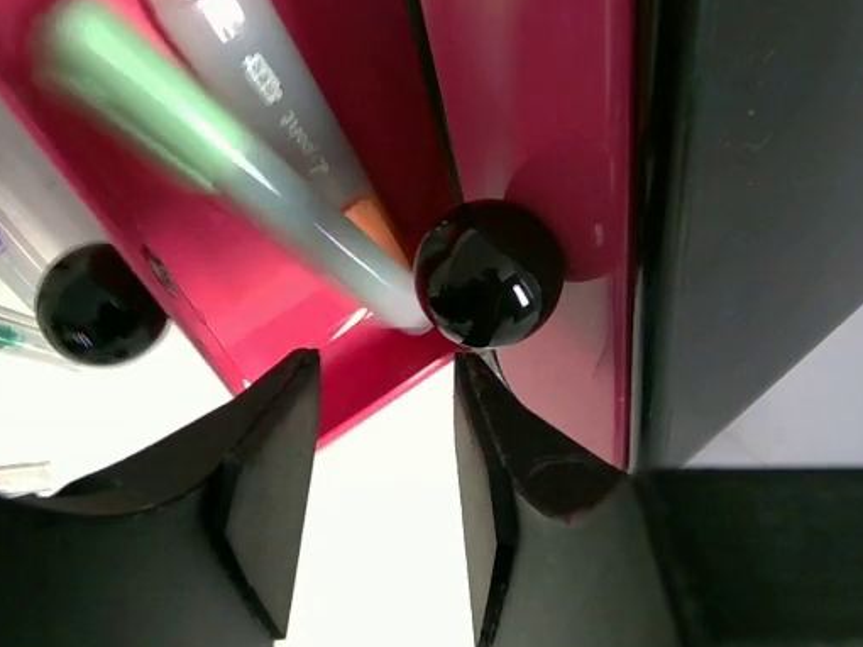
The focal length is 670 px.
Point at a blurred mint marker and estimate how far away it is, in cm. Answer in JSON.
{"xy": [151, 107], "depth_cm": 14.0}
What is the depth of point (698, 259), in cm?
11.8
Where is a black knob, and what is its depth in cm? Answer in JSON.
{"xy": [489, 271], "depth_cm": 12.7}
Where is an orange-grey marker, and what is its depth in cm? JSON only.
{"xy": [261, 73], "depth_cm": 15.9}
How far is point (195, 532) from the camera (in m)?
0.07
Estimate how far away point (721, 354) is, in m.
0.15
